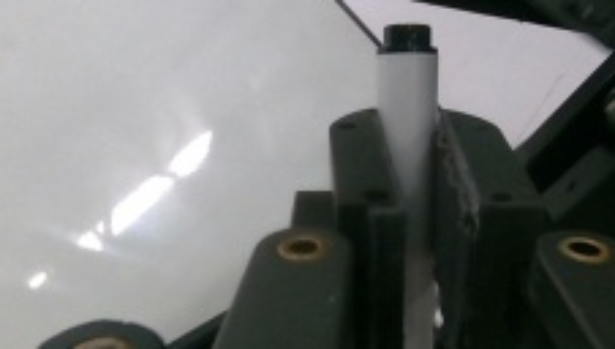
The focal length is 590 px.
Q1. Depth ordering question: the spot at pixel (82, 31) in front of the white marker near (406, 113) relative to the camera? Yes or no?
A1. no

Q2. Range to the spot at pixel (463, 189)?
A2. About 8.7 centimeters.

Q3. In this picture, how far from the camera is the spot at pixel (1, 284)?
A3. 17.7 centimeters, roughly.

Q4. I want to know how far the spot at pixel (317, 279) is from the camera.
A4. The camera is 7.1 centimeters from the spot at pixel (317, 279).

